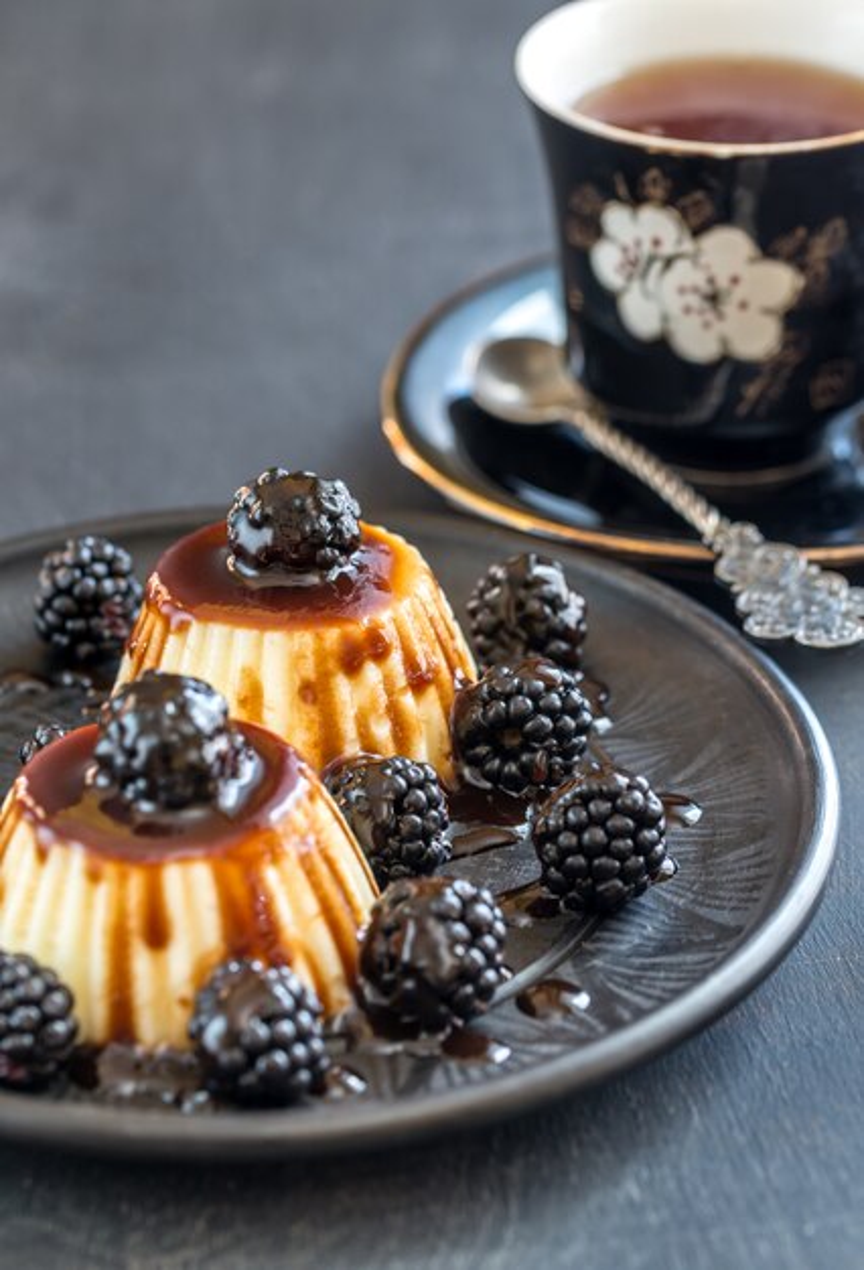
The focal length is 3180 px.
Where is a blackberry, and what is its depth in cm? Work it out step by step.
Pixel: (169, 747)
Endpoints: (100, 733), (254, 763)
Apparent span = √((254 − 100)² + (763 − 733)²) = 157 px
Physical span ≈ 2.5 cm
Depth = focal length × physical span ÷ apparent span = 3180 × 2.5 ÷ 157 = 50.6 cm
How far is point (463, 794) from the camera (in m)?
0.57
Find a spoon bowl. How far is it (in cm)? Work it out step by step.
Pixel: (524, 382)
Endpoints: (473, 366), (585, 400)
Apparent span = √((585 − 473)² + (400 − 366)²) = 117 px
Physical span ≈ 2.6 cm
Depth = focal length × physical span ÷ apparent span = 3180 × 2.6 ÷ 117 = 70.7 cm
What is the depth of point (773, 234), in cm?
64.0
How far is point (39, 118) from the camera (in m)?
0.89
